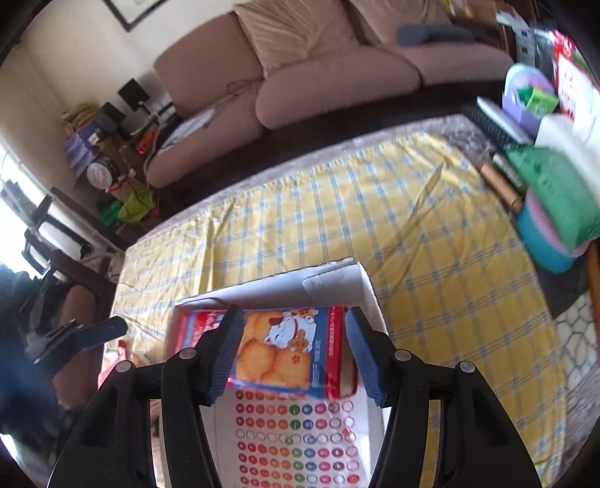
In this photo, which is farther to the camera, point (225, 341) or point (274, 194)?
point (274, 194)

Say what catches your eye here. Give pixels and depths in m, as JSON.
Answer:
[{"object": "biscuit box", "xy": [285, 349], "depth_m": 0.149}]

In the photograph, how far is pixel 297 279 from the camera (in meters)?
0.185

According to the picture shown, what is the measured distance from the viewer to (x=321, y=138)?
31.27 inches

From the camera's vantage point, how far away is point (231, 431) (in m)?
0.187

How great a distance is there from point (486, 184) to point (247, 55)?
1291 millimetres

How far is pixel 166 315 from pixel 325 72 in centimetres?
90.3

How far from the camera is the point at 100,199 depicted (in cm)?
129.2

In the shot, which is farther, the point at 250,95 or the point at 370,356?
the point at 250,95

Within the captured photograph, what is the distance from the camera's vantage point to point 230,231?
357mm

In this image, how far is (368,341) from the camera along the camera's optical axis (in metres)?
0.087

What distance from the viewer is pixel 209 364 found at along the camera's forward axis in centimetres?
7.1

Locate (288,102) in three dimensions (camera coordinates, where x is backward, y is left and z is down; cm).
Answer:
(-70.3, 2.2, -52.0)

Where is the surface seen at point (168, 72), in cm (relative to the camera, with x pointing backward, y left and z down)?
(-94.9, 77.3, -108.5)

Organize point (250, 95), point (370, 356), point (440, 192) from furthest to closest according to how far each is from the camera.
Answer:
1. point (250, 95)
2. point (440, 192)
3. point (370, 356)

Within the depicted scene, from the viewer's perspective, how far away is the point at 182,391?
0.054 metres

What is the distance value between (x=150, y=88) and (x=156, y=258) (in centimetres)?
149.9

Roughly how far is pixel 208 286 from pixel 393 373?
28.7 centimetres
